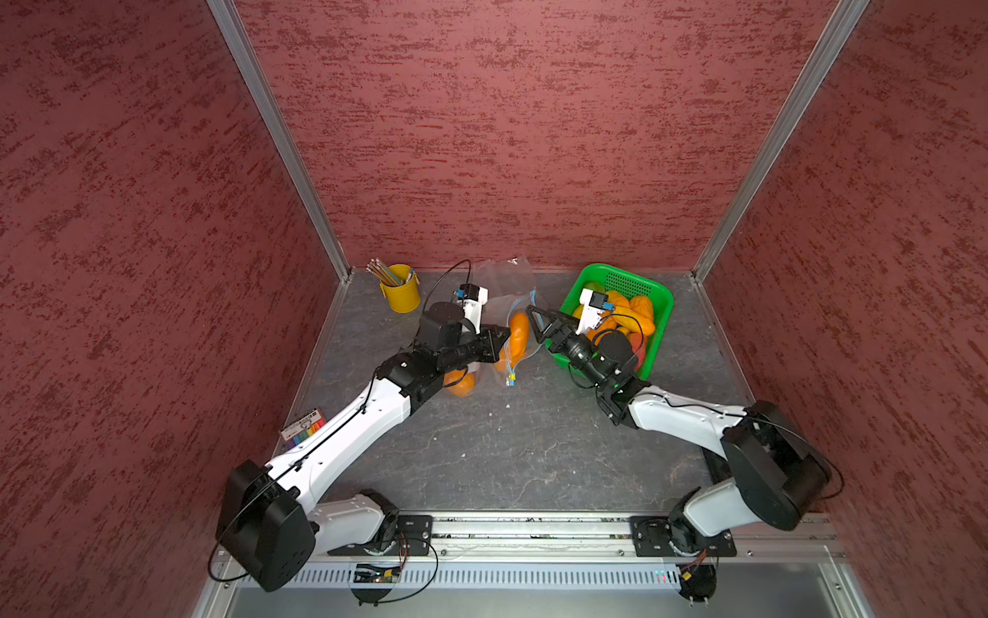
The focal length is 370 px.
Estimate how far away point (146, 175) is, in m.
0.578
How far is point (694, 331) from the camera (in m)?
1.094
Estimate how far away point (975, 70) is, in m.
0.542
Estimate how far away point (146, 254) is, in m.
0.579
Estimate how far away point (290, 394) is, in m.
0.985
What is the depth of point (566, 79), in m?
0.810
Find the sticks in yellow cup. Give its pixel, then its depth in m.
(374, 265), 0.998 m
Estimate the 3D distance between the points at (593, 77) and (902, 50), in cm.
51.9
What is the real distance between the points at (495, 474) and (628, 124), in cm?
86.8
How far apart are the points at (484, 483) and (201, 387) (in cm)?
58.5
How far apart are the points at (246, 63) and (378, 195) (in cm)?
37.8
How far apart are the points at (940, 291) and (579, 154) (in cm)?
70.8
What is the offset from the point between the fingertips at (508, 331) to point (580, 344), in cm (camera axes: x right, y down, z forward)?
13.8, 2.2, -5.2
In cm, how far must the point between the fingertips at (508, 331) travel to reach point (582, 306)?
15.8
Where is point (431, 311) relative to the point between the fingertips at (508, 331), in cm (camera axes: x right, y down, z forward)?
-12.2, -4.3, -18.3
